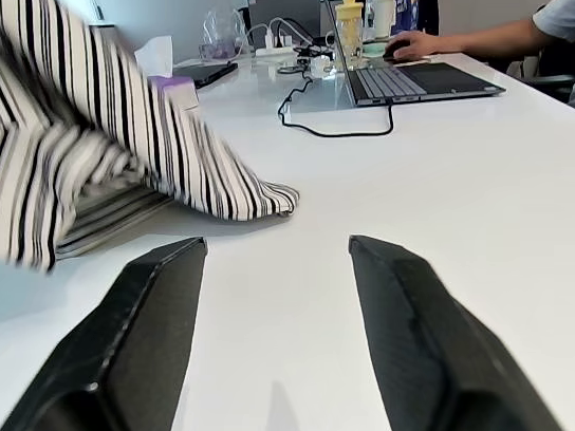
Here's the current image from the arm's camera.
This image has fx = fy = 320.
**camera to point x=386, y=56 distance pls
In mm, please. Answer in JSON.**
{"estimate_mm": 1092}

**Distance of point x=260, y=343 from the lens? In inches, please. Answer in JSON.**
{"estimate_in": 7.9}

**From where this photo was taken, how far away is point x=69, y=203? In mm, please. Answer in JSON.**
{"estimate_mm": 218}

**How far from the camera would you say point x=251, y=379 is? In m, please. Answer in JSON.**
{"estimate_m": 0.182}

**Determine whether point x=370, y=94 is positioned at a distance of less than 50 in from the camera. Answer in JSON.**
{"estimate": true}

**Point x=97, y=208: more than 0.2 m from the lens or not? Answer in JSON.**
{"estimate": true}

